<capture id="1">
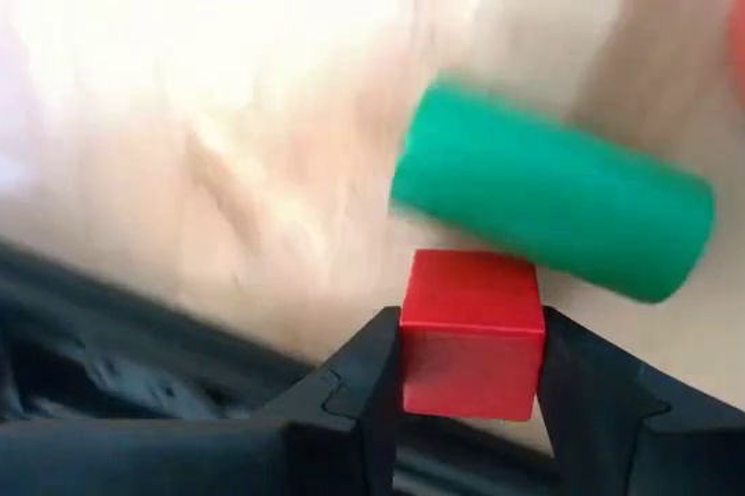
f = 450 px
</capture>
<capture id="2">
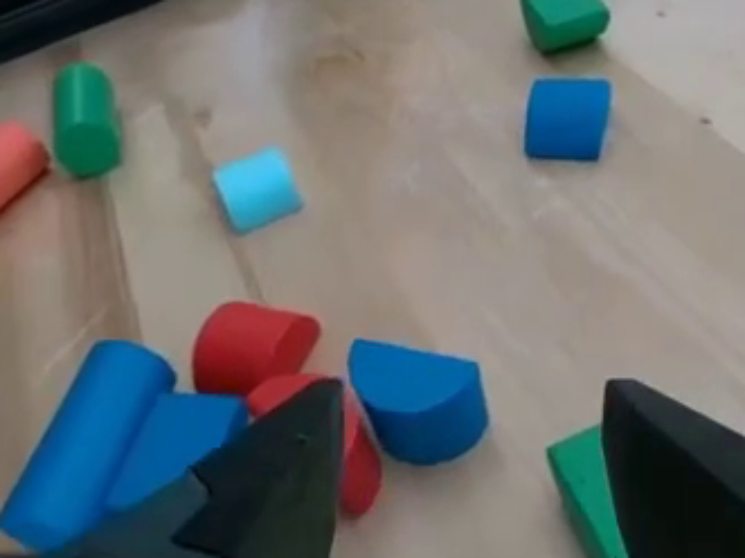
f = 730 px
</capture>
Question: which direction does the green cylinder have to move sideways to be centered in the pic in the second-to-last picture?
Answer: left

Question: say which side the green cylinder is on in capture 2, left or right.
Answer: left

